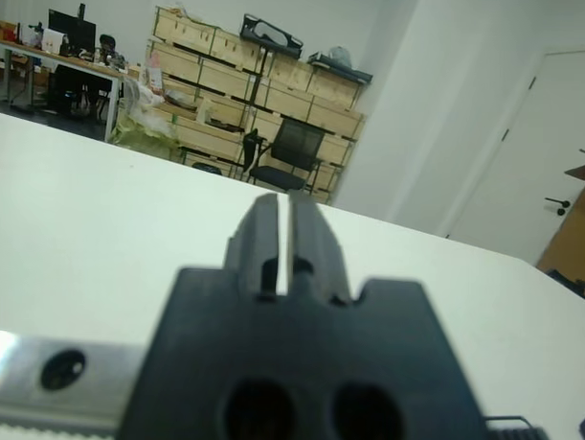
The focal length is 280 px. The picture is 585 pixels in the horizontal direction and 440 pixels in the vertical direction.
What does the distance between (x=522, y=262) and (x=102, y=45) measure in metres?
4.105

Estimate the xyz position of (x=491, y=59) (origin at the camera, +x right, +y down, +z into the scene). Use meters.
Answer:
(1.714, -1.379, 2.477)

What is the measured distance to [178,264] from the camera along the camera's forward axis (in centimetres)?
29.1

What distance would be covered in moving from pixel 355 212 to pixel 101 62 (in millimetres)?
3061

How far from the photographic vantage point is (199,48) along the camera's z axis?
2.681 metres

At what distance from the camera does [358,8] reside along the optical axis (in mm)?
2870

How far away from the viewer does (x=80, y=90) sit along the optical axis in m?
2.892

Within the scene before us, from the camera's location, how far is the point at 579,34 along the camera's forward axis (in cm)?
211.9

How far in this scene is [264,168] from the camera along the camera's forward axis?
8.156 feet

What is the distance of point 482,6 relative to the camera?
234.1cm

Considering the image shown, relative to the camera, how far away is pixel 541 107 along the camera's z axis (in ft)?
7.629

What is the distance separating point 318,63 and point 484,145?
1.732 m

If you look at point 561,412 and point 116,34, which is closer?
point 561,412

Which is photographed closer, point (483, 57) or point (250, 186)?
point (250, 186)

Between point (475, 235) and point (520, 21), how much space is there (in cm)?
184.8

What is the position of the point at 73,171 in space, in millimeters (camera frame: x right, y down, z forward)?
(-328, -73, 408)

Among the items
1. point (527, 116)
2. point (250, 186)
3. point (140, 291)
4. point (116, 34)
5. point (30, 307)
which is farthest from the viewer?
point (116, 34)

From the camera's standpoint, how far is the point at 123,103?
88.92 inches

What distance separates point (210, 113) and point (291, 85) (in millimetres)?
857

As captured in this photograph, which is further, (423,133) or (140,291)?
(423,133)

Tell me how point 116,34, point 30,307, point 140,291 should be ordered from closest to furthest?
1. point 30,307
2. point 140,291
3. point 116,34

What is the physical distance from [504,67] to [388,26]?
3.537 feet

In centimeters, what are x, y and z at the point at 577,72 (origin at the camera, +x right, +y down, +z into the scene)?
(212.2, -109.7, 209.0)
